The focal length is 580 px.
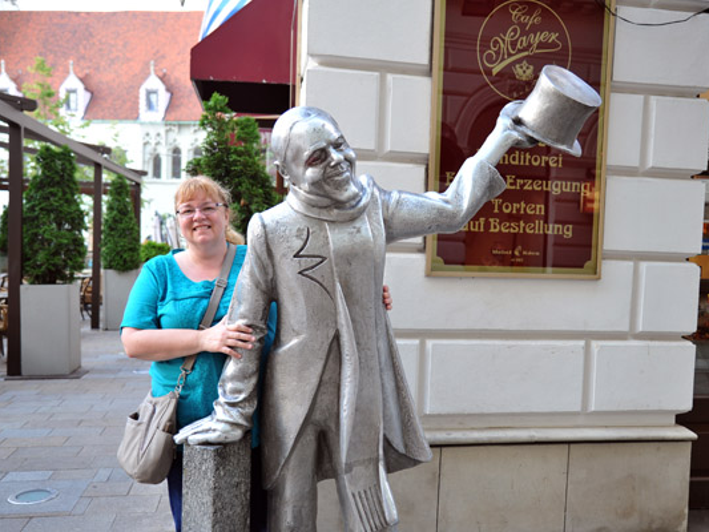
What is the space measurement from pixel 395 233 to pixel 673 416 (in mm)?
2703

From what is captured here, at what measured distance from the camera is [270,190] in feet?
17.2

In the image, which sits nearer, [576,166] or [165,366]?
[165,366]

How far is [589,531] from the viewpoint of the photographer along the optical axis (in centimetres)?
347

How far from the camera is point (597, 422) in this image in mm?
3467

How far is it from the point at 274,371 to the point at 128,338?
579mm

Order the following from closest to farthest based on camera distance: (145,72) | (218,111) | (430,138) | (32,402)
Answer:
1. (430,138)
2. (218,111)
3. (32,402)
4. (145,72)

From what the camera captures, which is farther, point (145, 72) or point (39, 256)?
point (145, 72)

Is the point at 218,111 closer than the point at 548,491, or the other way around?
the point at 548,491

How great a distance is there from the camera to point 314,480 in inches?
72.9

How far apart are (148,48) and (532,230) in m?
41.8

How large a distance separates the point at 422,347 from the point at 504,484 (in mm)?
943

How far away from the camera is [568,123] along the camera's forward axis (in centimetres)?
174

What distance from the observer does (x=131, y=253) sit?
12.9 m

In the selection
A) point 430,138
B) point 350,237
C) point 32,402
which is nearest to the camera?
point 350,237

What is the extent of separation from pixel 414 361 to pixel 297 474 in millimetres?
1566

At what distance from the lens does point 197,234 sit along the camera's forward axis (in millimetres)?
2094

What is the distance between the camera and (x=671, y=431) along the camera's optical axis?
3486 millimetres

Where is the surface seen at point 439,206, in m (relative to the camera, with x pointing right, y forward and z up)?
(0.26, 1.82, 0.18)

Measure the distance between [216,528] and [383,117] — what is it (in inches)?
88.8

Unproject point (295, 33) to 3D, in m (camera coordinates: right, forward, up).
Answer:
(-0.40, 4.03, 1.60)

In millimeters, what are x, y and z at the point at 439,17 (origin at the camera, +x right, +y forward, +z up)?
(466, 3193, 1357)

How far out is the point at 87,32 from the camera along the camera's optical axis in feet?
133
